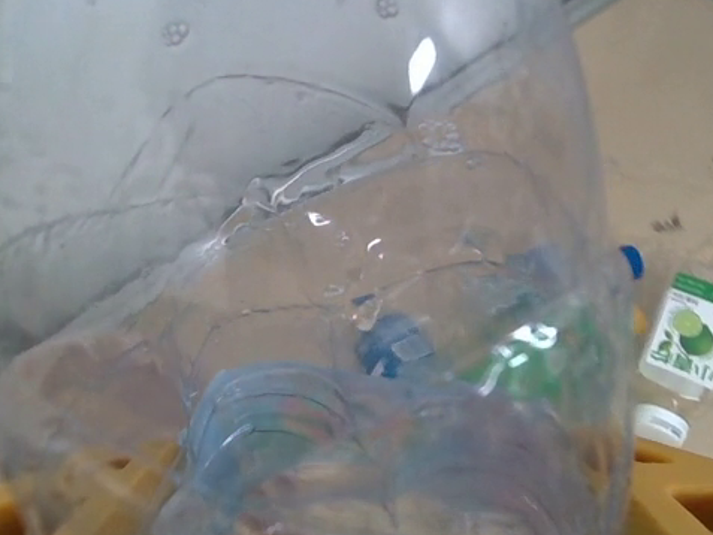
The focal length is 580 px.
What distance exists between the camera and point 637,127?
632 millimetres

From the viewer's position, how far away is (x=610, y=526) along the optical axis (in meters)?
0.073

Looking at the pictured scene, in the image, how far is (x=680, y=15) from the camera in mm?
713

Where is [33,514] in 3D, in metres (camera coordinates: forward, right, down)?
(0.074, -0.040, 0.031)

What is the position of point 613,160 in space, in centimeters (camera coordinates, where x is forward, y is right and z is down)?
(61.5, 27.6, -11.5)

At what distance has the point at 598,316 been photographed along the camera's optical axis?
1.683ft

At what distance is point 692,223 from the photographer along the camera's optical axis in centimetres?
56.2

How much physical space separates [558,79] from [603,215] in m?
0.202

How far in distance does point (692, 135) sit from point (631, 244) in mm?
164

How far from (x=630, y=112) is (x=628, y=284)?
9.15 inches

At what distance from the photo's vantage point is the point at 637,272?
51.4cm

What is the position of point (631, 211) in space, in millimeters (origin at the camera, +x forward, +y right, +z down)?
(579, 277, -56)

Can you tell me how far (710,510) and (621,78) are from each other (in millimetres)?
707

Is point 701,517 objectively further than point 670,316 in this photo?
No

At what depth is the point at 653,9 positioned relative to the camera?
0.727 m

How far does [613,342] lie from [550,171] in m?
0.202

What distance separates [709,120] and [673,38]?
0.460 feet

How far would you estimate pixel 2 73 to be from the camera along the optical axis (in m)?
0.482

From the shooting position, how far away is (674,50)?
0.684m
